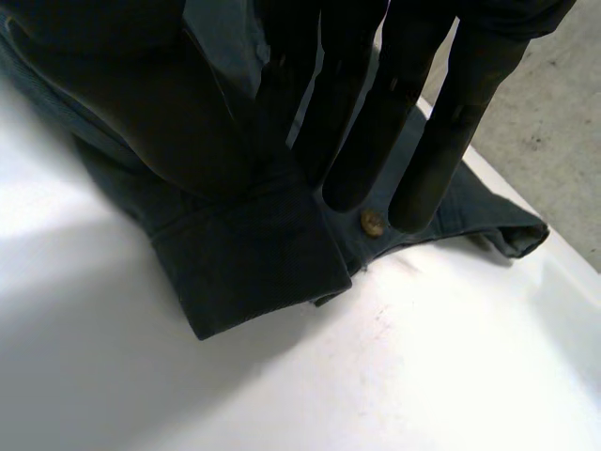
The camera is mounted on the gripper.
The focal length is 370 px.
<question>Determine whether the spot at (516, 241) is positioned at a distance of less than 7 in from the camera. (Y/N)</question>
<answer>N</answer>
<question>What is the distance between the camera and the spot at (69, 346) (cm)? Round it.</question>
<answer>11 cm</answer>
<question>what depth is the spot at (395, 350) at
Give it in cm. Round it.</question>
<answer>18 cm</answer>
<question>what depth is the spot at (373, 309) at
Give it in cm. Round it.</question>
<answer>19 cm</answer>
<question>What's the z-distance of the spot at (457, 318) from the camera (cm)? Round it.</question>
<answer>24 cm</answer>
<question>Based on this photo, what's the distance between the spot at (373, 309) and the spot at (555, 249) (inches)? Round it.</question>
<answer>18 in</answer>
